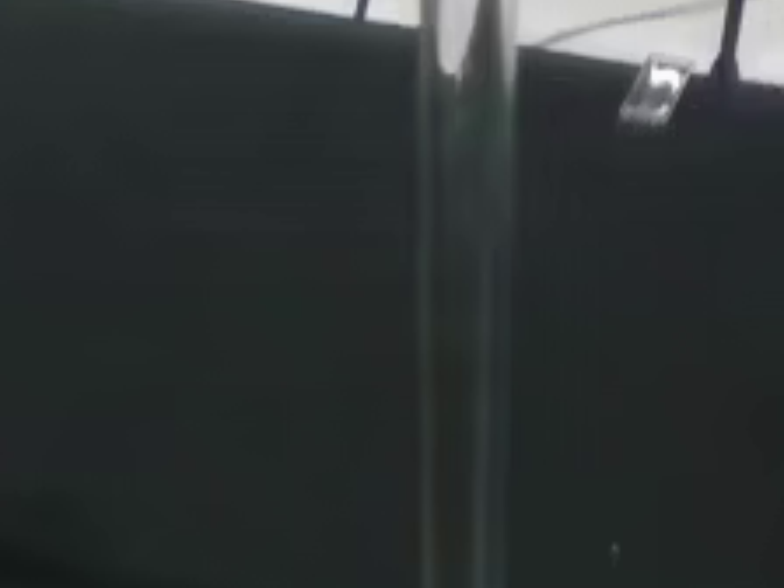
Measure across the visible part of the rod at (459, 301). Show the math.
Actual span ≈ 2.8 cm
Edge pixels: (422, 301), (510, 303)
Span in the image = √((510 - 422)² + (303 - 301)²) = 88 px
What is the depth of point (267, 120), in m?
0.773
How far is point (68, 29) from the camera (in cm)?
83.0
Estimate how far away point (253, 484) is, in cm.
61.4
